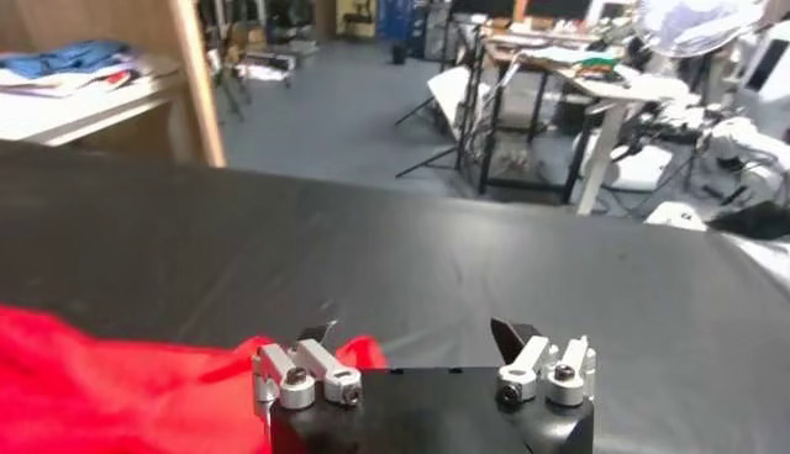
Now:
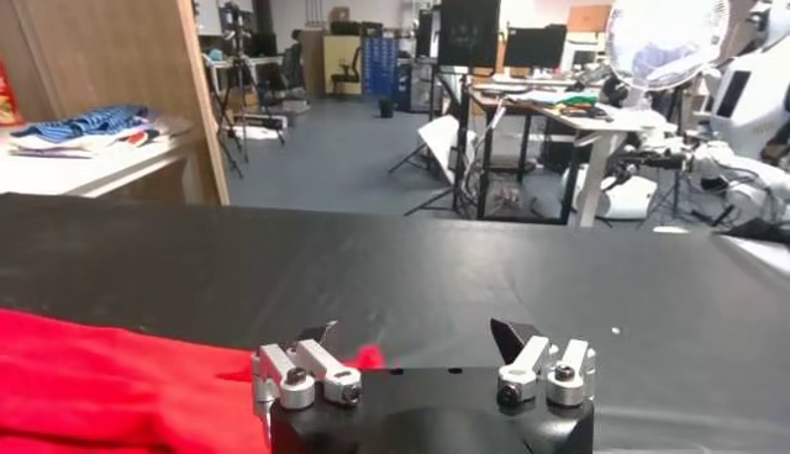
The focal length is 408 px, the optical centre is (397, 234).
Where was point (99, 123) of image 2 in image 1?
[71, 61]
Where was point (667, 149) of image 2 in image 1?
[684, 124]
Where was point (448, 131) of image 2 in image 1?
[458, 85]
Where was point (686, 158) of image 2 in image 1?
[703, 135]
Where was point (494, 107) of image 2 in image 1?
[507, 63]
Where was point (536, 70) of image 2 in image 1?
[559, 22]
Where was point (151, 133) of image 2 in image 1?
[133, 73]
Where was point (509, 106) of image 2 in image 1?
[523, 63]
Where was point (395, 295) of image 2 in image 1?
[357, 281]
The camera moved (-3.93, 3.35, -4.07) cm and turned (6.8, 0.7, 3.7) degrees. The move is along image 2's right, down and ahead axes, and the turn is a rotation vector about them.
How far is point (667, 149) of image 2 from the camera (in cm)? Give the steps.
Same point in image 1: (684, 124)
Lens distortion: small
With the camera's turn undone = (684, 124) rotated by (-6.8, -0.7, -3.7) degrees = (663, 158)
Shift in y = 158 - 149 = 9 px, too small to triangulate
Depth ≈ 133.6 cm
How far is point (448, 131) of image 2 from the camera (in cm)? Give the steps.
Same point in image 1: (458, 85)
Lens distortion: small
With the camera's turn undone = (458, 85) rotated by (-6.8, -0.7, -3.7) degrees = (443, 135)
Shift in x = 443 - 448 = -5 px, too small to triangulate
Depth ≈ 332.2 cm
